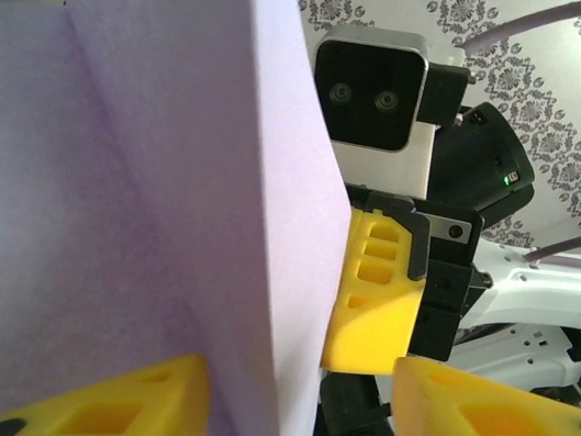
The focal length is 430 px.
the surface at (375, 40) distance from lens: 16.4 cm.
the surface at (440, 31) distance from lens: 54.1 cm.
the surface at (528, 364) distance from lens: 40.7 cm.
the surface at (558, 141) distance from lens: 55.1 cm.
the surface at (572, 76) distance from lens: 51.8 cm.
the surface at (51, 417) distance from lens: 6.6 cm.
